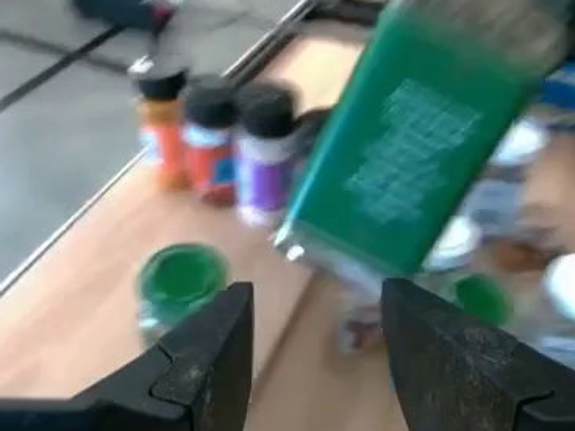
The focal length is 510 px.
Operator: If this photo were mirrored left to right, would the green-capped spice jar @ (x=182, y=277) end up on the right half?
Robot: yes
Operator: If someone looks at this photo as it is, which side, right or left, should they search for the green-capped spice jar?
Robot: left
